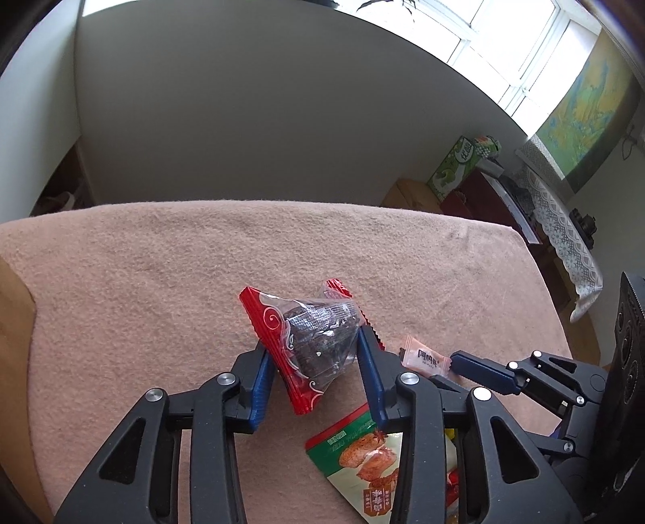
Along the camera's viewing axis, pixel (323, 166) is 68.0 centimeters out.
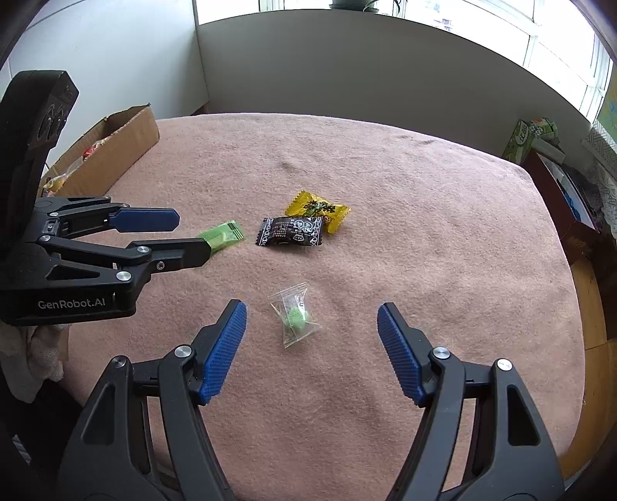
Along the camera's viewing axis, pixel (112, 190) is 23.0 centimeters out.
